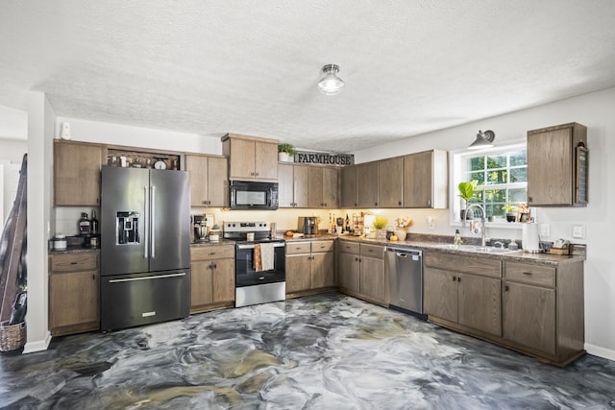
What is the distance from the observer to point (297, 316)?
4.27 meters

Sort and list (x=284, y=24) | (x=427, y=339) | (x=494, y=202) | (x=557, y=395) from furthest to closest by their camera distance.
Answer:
(x=494, y=202) → (x=427, y=339) → (x=557, y=395) → (x=284, y=24)

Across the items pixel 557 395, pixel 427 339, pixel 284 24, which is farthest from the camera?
pixel 427 339

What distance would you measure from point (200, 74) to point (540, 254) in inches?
138

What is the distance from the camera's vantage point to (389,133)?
16.2ft

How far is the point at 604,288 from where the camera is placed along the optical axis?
3.12m

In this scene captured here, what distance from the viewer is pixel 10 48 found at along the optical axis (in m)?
2.37

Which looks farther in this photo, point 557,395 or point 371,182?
point 371,182

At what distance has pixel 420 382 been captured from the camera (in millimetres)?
2643

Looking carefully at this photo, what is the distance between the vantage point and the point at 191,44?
229 cm

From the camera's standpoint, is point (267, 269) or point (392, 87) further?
point (267, 269)

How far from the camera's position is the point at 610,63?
8.45ft

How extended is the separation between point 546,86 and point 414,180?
6.27 feet

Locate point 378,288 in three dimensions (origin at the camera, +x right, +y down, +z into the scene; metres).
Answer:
(0.97, 1.15, 4.75)

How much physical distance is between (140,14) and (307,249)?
388cm

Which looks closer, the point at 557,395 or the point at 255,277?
the point at 557,395

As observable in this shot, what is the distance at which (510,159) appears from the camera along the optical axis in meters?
4.03

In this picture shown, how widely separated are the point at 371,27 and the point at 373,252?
3336 mm

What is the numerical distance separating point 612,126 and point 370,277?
3.11 metres

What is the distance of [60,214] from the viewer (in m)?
4.07

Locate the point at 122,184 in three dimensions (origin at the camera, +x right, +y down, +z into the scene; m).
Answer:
(-2.06, -0.23, 3.84)

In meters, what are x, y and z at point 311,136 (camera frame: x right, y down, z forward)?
(0.06, -1.02, 5.14)

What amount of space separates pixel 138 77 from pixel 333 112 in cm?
199
